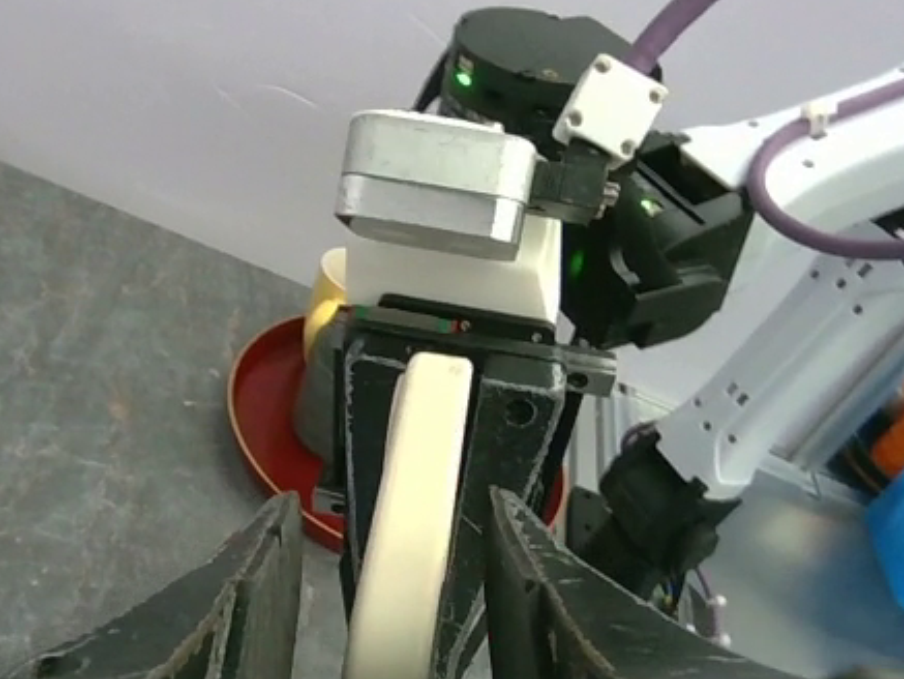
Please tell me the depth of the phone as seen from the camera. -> ~0.119 m
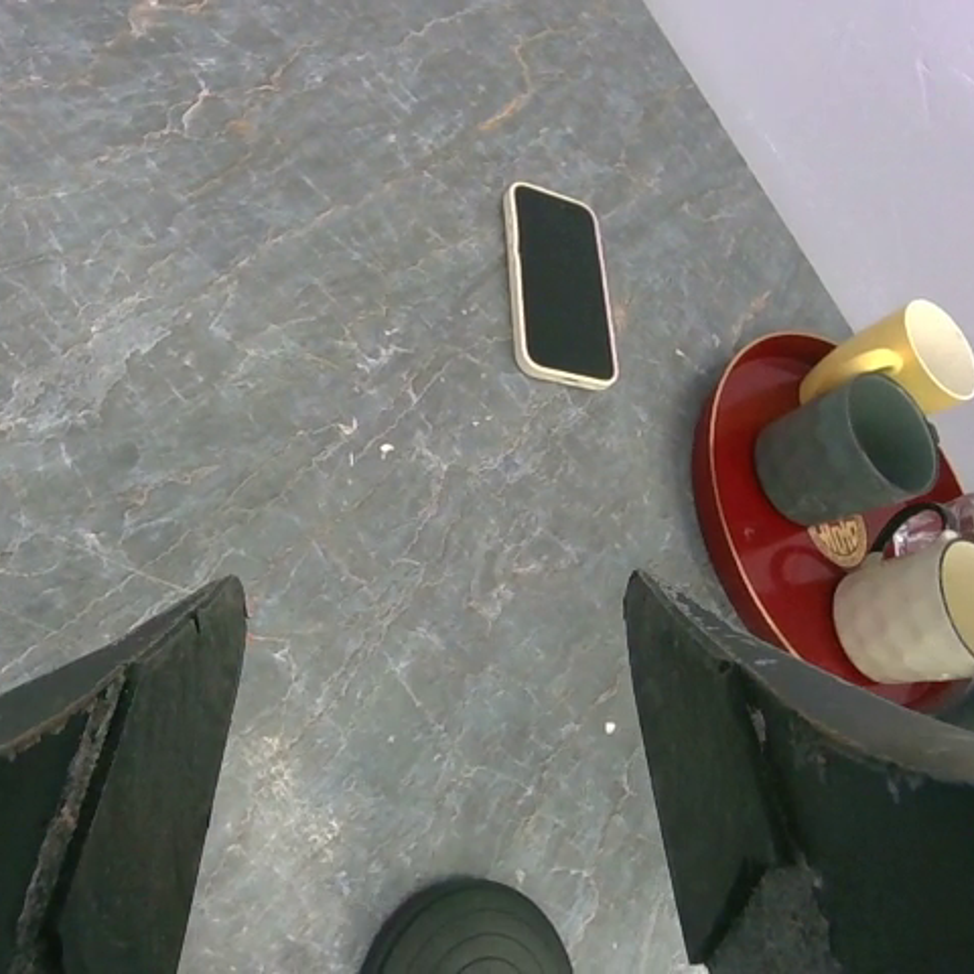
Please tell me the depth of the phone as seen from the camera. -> ~0.543 m
